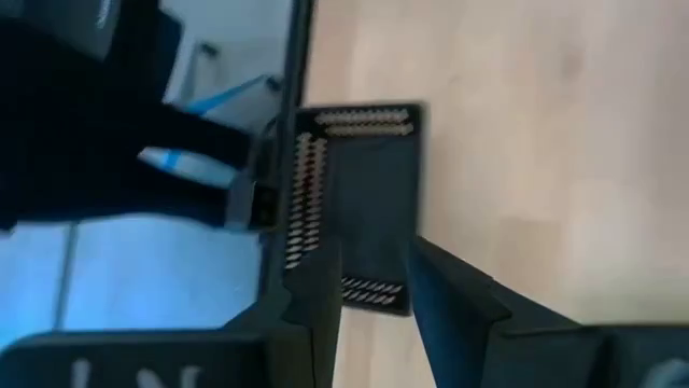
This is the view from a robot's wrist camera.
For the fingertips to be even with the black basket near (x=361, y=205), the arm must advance 203 mm.
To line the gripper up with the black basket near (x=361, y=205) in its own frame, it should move 6 mm right and 70 mm down.
